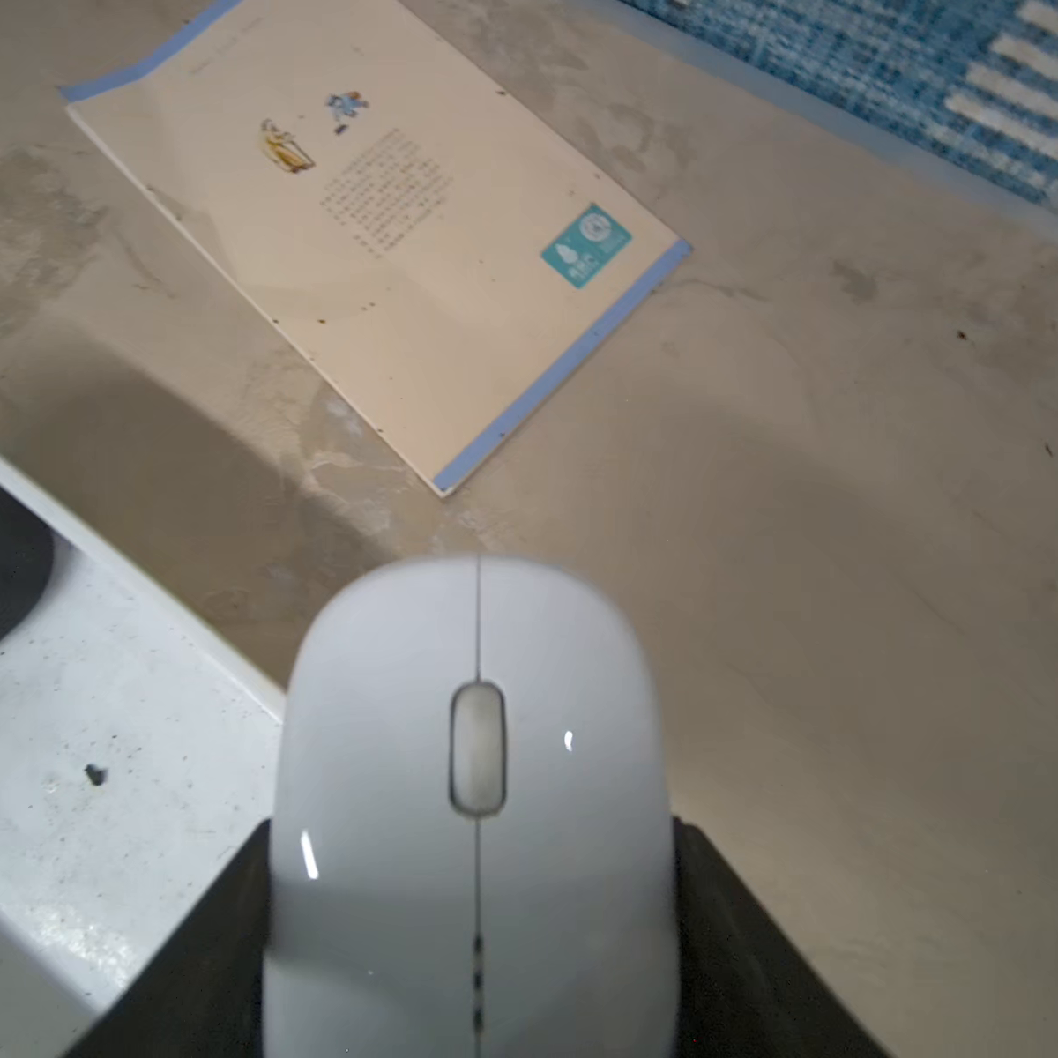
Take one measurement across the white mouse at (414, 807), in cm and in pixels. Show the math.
Physical size ≈ 5.3 cm
Opposite edges: (275, 807), (668, 807)
Apparent size = 668 − 275 = 393 px
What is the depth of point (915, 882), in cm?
22.0
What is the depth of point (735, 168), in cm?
29.9
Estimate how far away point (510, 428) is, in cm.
25.8
